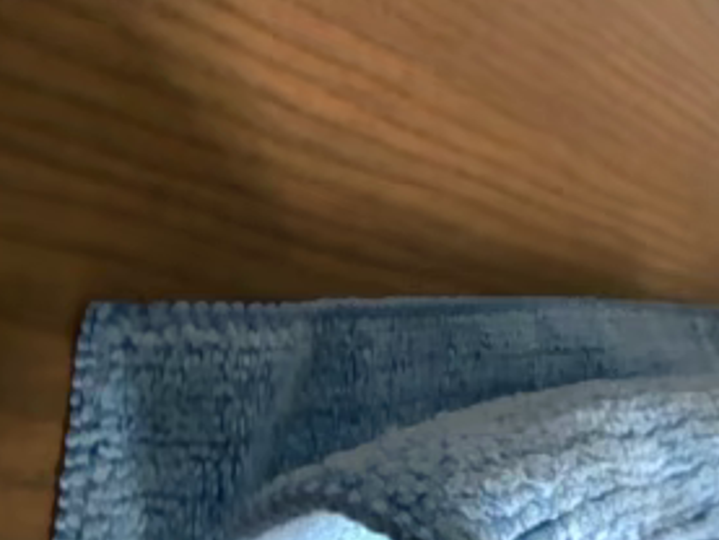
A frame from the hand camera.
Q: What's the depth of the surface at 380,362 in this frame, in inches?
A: 6.4 in
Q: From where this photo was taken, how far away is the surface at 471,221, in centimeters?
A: 19.3 cm
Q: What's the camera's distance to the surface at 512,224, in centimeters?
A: 20.5 cm
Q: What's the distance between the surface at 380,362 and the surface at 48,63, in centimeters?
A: 7.7 cm
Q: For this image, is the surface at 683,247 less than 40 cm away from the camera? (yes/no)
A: yes
